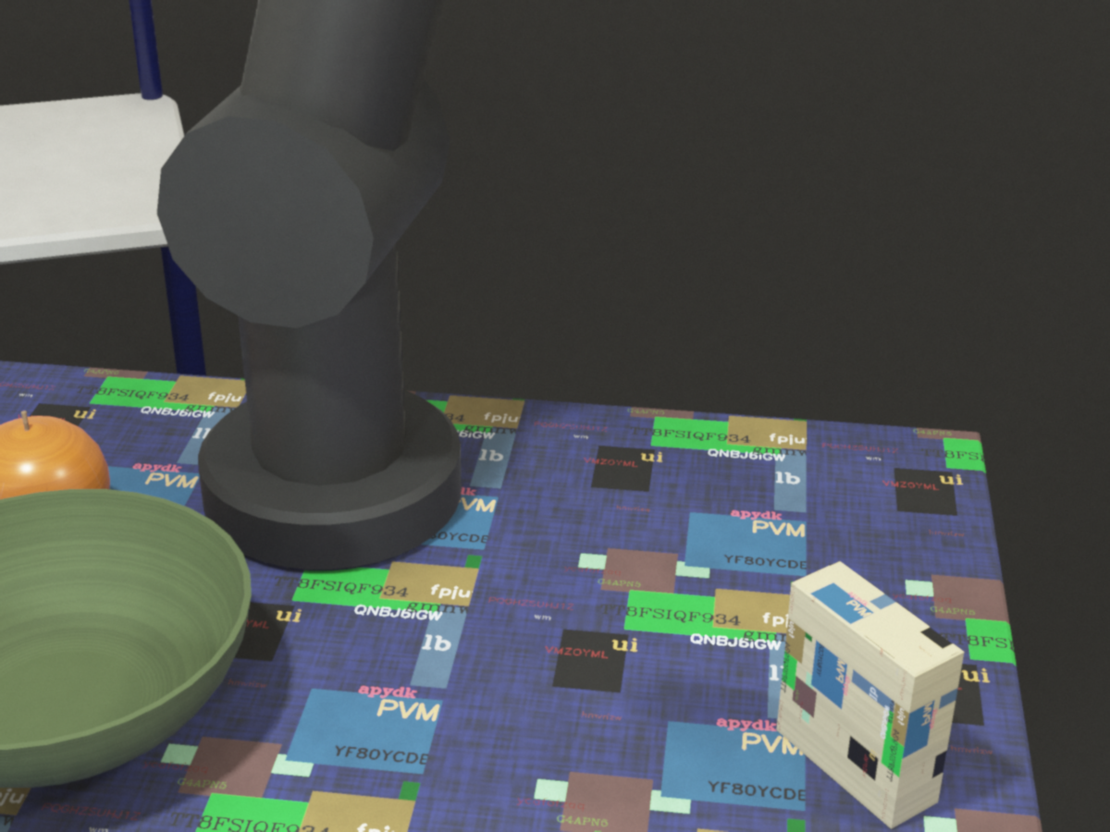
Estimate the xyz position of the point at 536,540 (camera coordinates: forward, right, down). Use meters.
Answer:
(0.867, -0.010, 0.063)

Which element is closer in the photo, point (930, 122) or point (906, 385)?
point (906, 385)

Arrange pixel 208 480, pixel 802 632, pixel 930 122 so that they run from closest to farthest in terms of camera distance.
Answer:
pixel 802 632 → pixel 208 480 → pixel 930 122

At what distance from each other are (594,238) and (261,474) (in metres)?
2.13

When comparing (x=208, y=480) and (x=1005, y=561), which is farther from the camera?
(x=1005, y=561)

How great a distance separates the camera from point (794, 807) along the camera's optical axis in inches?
27.92

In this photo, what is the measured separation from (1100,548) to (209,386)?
1509 mm

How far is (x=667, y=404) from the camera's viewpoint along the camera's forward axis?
2.48 meters

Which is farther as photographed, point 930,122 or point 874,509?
point 930,122

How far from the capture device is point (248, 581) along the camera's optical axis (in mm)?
741

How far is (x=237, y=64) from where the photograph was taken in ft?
11.97

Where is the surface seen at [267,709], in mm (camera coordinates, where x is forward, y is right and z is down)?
(758, -128, 131)

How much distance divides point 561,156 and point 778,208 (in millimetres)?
448

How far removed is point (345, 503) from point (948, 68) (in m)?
3.08

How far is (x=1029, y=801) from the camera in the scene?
713 mm

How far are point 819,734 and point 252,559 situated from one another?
30.1 centimetres

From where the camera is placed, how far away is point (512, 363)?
257.6 cm

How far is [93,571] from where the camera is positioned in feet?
2.63

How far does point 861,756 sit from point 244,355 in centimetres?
35.4

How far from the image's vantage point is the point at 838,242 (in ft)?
9.63

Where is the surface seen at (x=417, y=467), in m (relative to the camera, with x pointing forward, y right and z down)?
(0.860, -0.069, 0.026)

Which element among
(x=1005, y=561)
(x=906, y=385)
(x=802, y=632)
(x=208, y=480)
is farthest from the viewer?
(x=906, y=385)

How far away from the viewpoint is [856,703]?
69.2 centimetres
